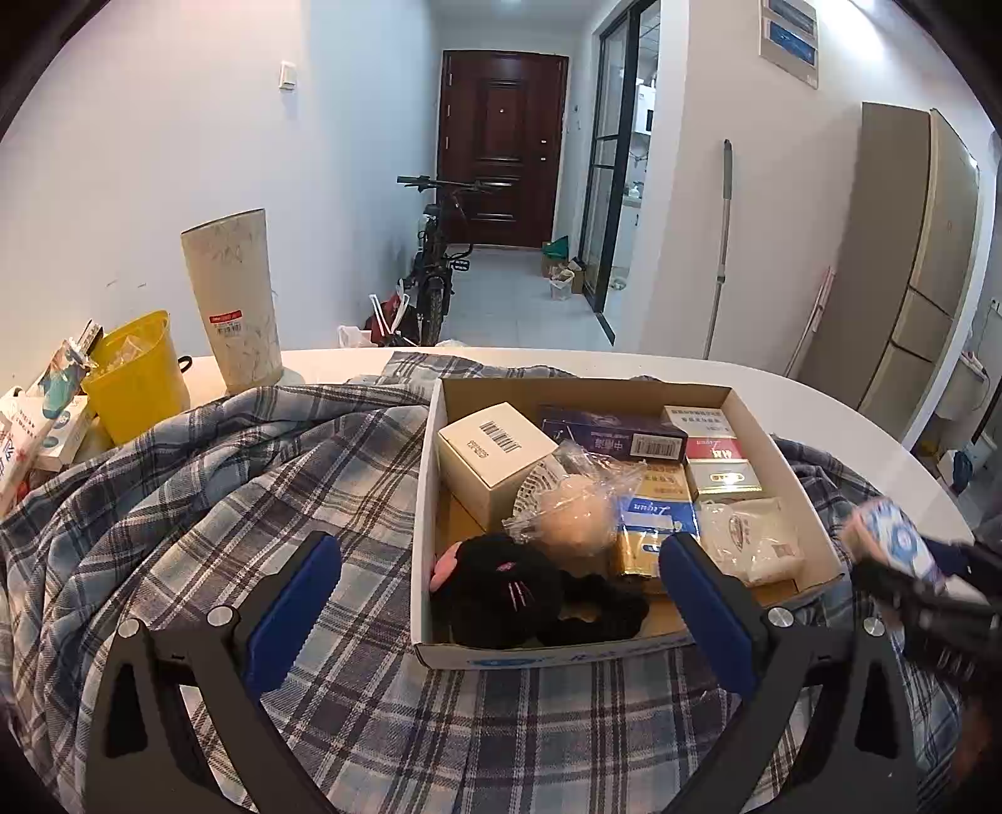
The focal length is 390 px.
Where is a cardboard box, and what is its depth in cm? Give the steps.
Pixel: (488, 450)
Endpoints: (456, 497), (524, 417)
Size in pixels = sqrt((524 - 456)^2 + (497 - 417)^2) = 105 px
Physical size ≈ 6.0 cm
Depth = focal length * physical size / size in pixels = 390 * 6.0 / 105 = 22.3 cm
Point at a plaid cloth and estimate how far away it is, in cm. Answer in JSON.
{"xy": [294, 464], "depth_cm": 22.1}
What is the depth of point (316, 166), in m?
1.023
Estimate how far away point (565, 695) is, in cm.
14.4
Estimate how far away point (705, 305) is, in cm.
131.0
